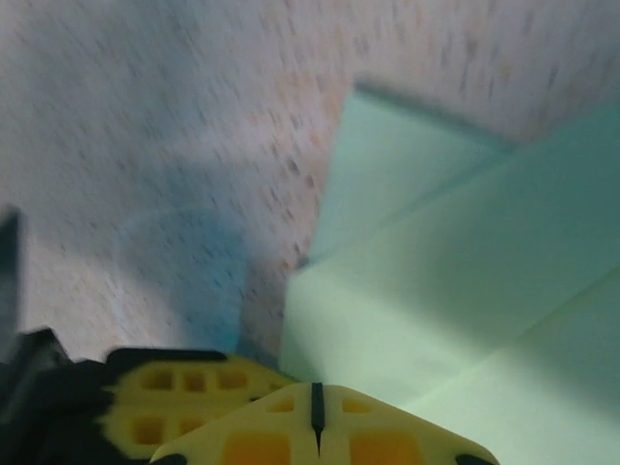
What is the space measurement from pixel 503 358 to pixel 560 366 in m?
0.012

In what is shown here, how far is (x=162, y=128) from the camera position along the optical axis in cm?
17.0

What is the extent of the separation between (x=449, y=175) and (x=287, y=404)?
0.059 meters

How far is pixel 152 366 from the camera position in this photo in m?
0.140

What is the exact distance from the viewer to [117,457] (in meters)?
0.106

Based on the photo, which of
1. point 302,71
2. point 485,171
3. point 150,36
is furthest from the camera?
point 150,36

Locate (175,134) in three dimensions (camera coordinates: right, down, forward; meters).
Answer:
(-0.051, -0.037, 0.165)

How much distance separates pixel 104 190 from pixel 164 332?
0.078 m

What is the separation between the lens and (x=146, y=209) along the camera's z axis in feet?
0.638

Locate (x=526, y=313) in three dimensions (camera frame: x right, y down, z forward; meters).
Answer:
(0.046, 0.017, 0.091)

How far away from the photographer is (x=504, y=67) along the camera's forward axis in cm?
8.4

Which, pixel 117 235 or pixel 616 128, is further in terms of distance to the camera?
pixel 117 235

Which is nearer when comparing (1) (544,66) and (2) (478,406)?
(1) (544,66)

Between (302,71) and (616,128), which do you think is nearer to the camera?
(616,128)

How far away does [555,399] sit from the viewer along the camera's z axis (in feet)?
0.297

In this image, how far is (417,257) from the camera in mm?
106

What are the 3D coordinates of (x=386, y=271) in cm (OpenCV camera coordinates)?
(2.0, 1.0, 11.3)

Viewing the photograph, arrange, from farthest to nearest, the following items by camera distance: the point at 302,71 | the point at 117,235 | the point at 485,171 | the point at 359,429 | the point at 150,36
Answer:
1. the point at 117,235
2. the point at 150,36
3. the point at 302,71
4. the point at 485,171
5. the point at 359,429

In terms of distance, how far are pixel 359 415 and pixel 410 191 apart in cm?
5.4

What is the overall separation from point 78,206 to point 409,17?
0.719ft

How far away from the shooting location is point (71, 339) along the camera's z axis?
321mm

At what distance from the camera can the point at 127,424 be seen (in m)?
0.116

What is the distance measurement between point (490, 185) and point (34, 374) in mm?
153
